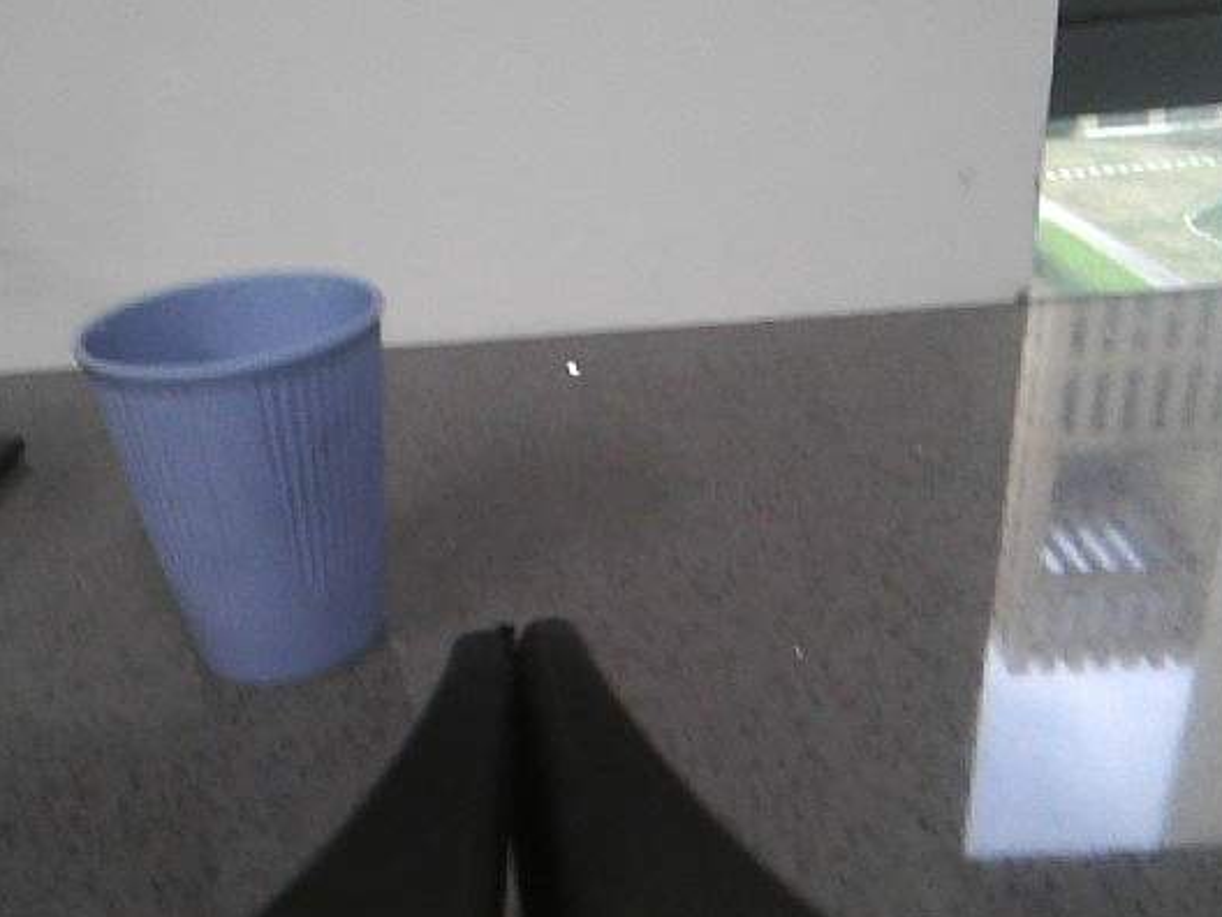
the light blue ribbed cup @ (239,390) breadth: 7 centimetres
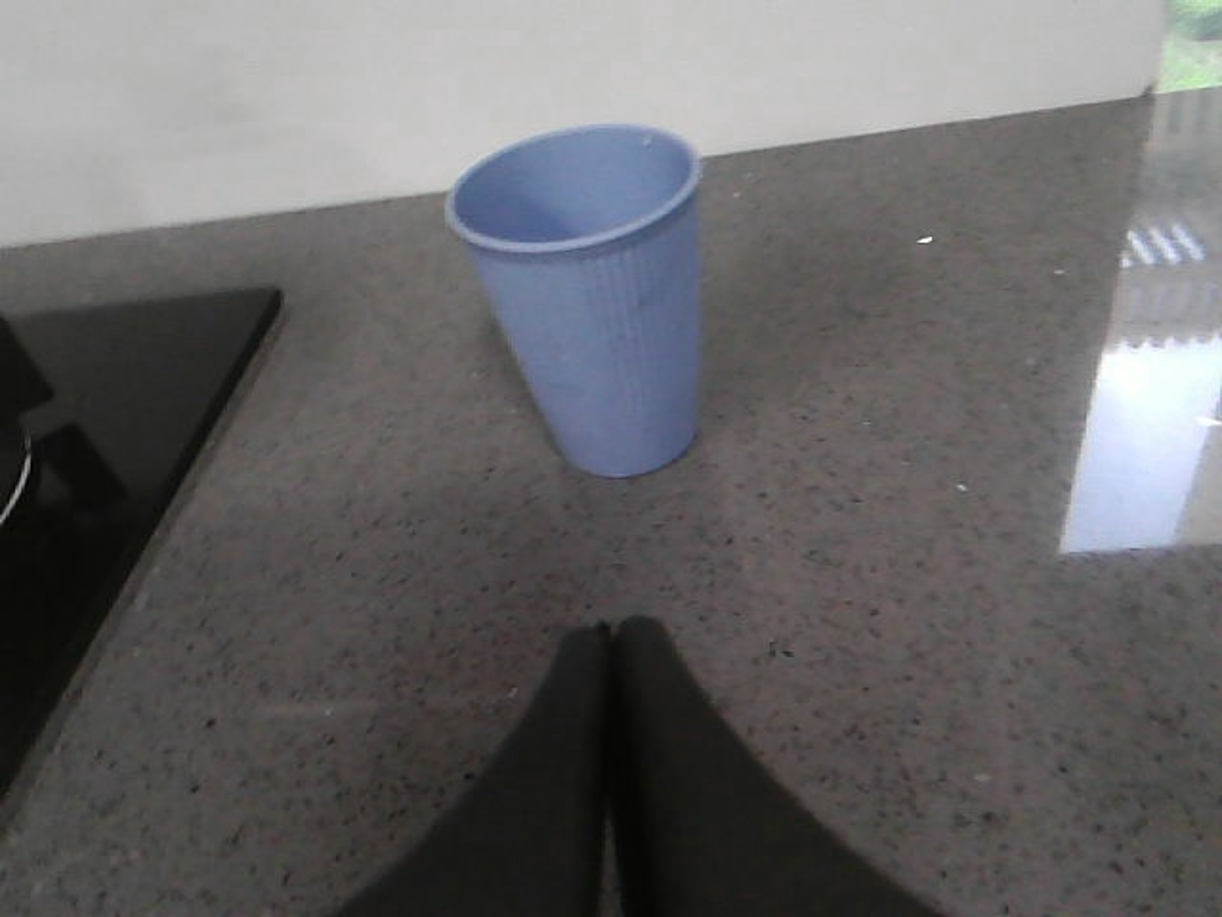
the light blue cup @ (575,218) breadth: 7 centimetres
